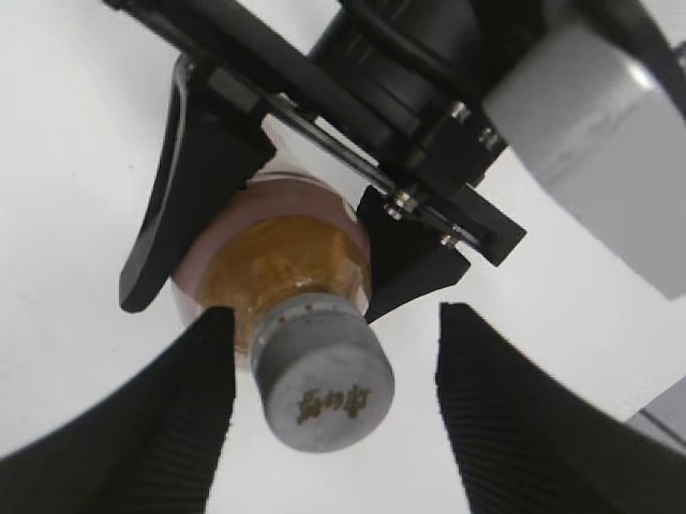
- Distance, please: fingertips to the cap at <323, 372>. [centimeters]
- 1.3 centimeters
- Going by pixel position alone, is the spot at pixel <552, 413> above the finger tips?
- no
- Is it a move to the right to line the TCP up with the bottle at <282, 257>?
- no
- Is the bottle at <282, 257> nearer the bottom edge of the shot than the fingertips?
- no
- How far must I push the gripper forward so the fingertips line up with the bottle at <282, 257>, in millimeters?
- 26 millimeters
